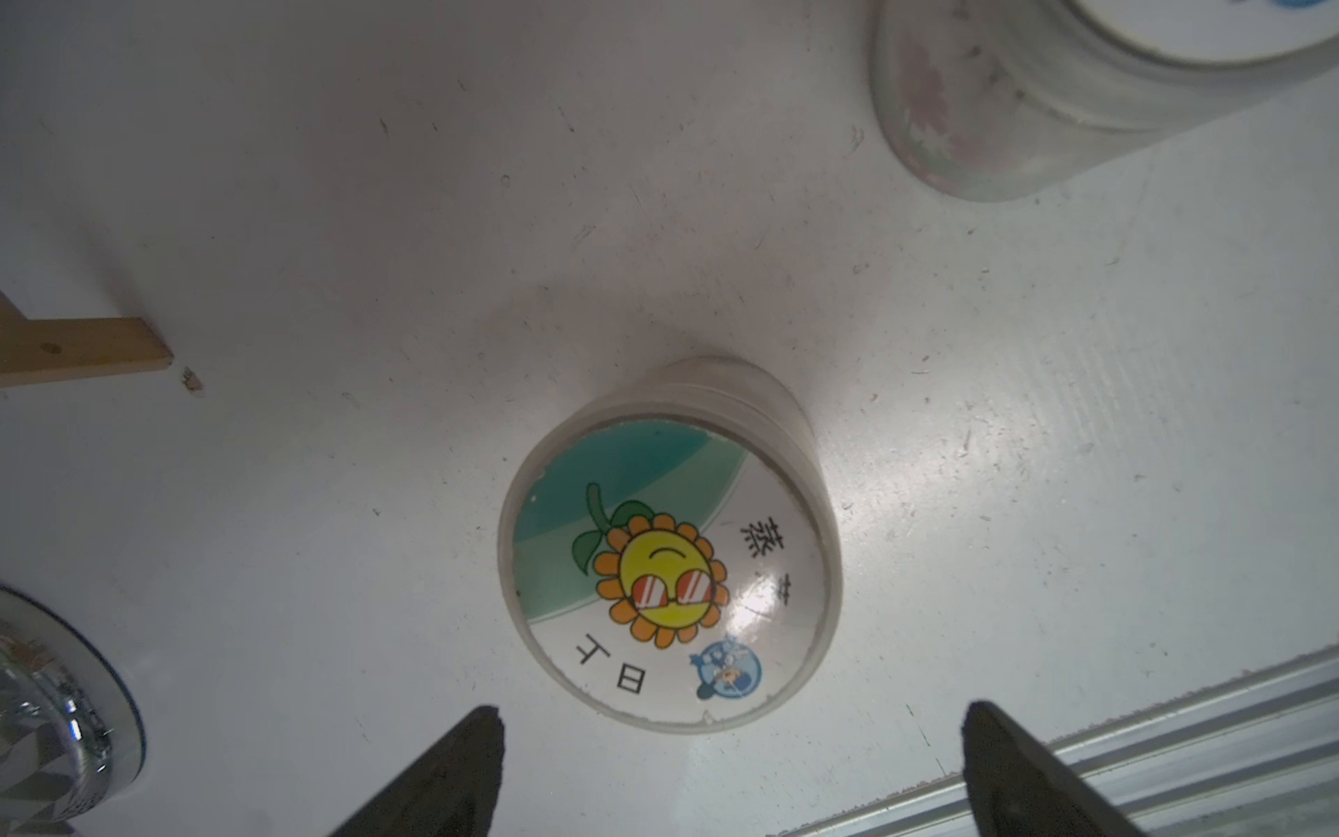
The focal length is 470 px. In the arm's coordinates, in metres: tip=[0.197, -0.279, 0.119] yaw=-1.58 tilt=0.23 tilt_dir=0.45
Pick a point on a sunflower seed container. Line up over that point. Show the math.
Sunflower seed container: at (669, 543)
Where the gripper would land: (719, 657)
Error right in the picture: about -0.011 m
Error up in the picture: about 0.027 m
Picture right, in the arm's axes = (cos(yaw), sin(yaw)) = (cos(-1.58), sin(-1.58)) = (-0.009, -1.000)
Picture up, in the arm's axes = (-sin(yaw), cos(yaw)) = (1.000, -0.009)
Move = error right * picture right + error up * picture up = -0.011 * (-0.009, -1.000) + 0.027 * (1.000, -0.009) = (0.027, 0.011) m
New position = tip + move = (0.197, -0.279) + (0.027, 0.011) = (0.224, -0.268) m
Length of the move = sqrt(0.027^2 + 0.011^2) = 0.029 m
Lined up before the move (within 0.02 m)? 0.029 >= 0.02, so no
